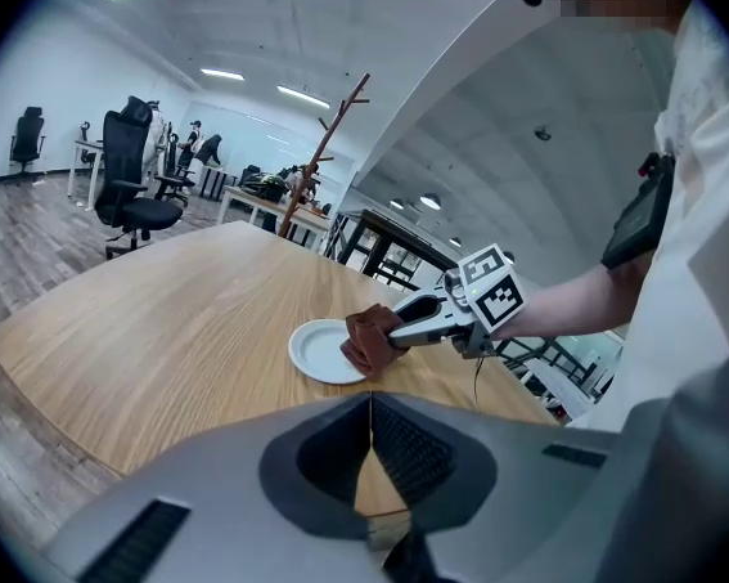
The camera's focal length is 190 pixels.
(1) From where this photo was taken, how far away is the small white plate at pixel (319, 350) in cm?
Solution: 27.4 centimetres.
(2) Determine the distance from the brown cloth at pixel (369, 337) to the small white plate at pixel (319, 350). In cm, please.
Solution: 8.5 centimetres.
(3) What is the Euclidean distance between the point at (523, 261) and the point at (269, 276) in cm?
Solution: 796.4 centimetres.
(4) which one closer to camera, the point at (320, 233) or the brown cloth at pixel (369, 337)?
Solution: The brown cloth at pixel (369, 337).
